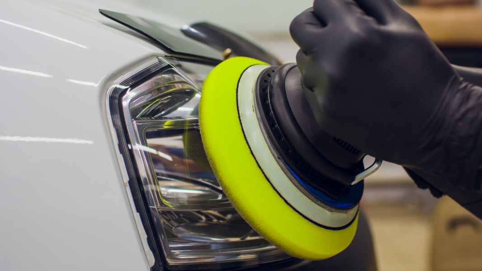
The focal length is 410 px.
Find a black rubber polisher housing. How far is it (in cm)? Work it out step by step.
Pixel: (304, 134)
Edges: (261, 73), (346, 194)
Apparent size = sqrt((346 - 261)^2 + (194 - 73)^2) = 148 px
Actual size: about 12.3 cm
Distance from the camera = focal length * actual size / apparent size = 410 * 12.3 / 148 = 34.1 cm
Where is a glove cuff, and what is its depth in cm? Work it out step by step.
Pixel: (465, 133)
Edges: (447, 180), (480, 87)
Apparent size = sqrt((480 - 447)^2 + (180 - 87)^2) = 99 px
Actual size: about 6.7 cm
Distance from the camera = focal length * actual size / apparent size = 410 * 6.7 / 99 = 27.7 cm
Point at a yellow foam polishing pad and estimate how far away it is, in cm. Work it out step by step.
Pixel: (252, 176)
Edges: (205, 79), (314, 259)
Apparent size = sqrt((314 - 205)^2 + (259 - 79)^2) = 210 px
Actual size: about 16.3 cm
Distance from the camera = focal length * actual size / apparent size = 410 * 16.3 / 210 = 31.8 cm
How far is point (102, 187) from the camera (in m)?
0.305
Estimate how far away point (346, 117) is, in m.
0.291
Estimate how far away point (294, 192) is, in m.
0.325
